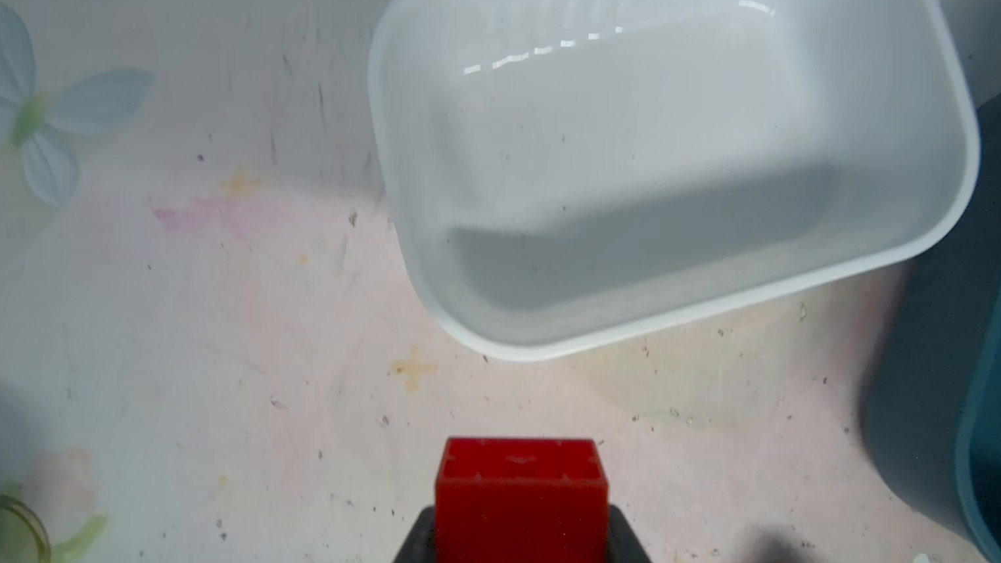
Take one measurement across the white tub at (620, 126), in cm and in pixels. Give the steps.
Actual size ≈ 24.9 cm
Edges: (385, 189), (952, 37)
Size in pixels = sqrt((952 - 385)^2 + (189 - 37)^2) = 587 px
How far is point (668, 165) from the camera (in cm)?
24.8
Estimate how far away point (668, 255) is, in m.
0.244
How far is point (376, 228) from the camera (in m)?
0.244
